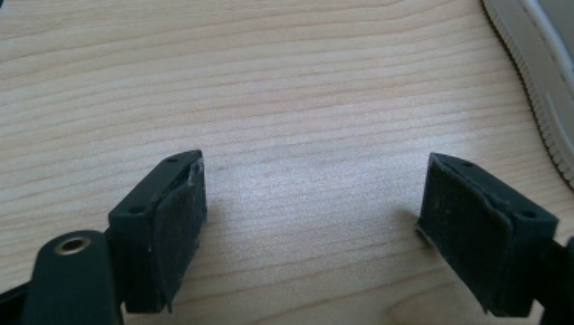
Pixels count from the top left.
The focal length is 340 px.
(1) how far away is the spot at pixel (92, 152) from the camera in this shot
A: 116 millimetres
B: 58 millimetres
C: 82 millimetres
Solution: A: 116 millimetres
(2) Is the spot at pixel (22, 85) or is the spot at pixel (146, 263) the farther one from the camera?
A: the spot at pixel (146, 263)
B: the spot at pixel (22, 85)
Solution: B: the spot at pixel (22, 85)
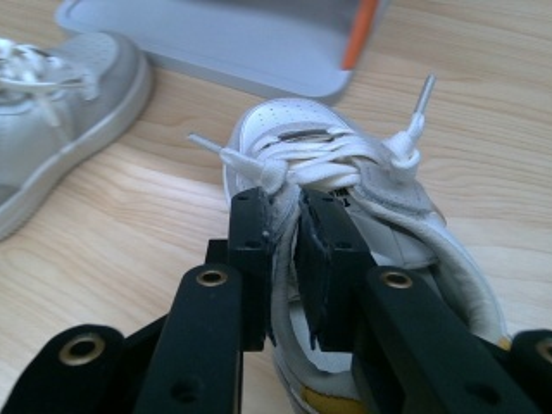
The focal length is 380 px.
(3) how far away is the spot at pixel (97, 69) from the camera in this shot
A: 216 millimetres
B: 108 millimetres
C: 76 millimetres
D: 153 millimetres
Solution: A: 216 millimetres
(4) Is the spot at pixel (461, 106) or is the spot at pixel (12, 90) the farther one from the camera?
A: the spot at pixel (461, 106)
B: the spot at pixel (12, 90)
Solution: A: the spot at pixel (461, 106)
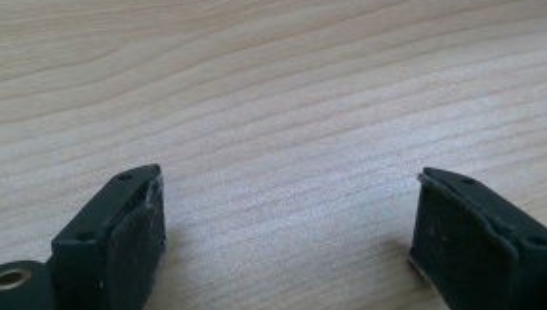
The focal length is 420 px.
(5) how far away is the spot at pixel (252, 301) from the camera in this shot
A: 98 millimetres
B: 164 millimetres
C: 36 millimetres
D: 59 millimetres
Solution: A: 98 millimetres
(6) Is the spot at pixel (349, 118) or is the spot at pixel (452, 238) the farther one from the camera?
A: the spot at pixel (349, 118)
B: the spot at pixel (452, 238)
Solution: A: the spot at pixel (349, 118)
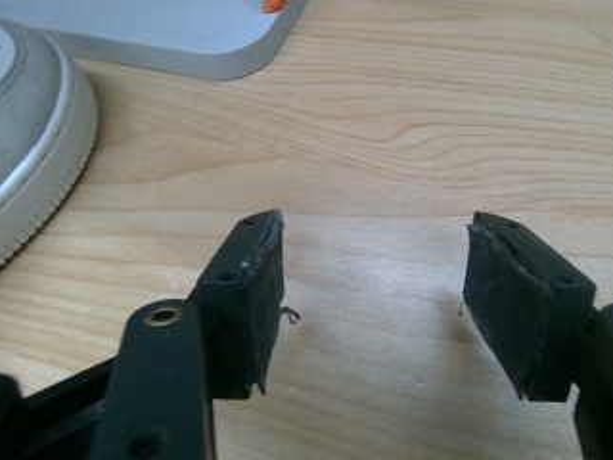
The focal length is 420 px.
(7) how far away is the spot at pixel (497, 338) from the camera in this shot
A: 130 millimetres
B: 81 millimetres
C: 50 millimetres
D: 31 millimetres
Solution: B: 81 millimetres
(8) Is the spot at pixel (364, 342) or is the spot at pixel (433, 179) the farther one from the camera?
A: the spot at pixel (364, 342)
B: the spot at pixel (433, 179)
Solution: B: the spot at pixel (433, 179)
